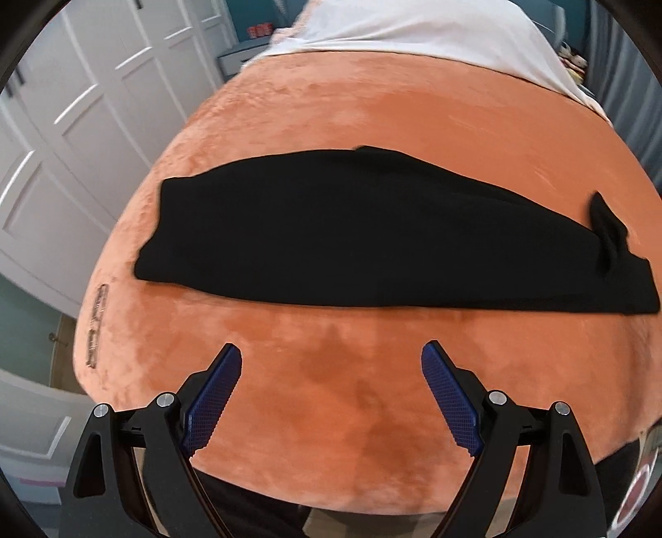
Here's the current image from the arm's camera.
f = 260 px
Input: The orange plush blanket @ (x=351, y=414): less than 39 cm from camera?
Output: yes
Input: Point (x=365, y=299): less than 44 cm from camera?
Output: yes
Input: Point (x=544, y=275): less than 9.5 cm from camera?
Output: no
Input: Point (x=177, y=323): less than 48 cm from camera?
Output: yes
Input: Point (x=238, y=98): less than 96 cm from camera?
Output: yes
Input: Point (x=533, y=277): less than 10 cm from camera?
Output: no
